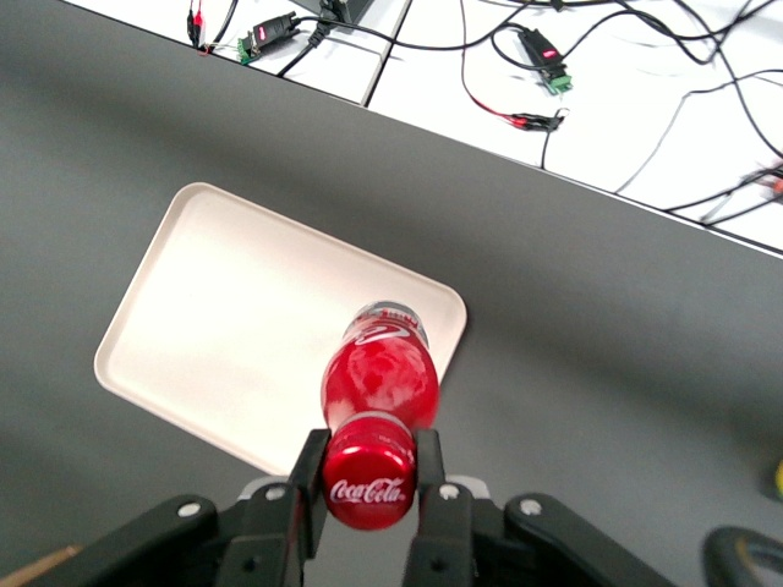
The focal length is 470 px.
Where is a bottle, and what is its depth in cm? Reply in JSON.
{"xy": [379, 385], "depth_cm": 16.5}
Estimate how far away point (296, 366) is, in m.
0.540
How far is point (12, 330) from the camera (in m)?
0.573
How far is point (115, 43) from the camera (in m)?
0.619
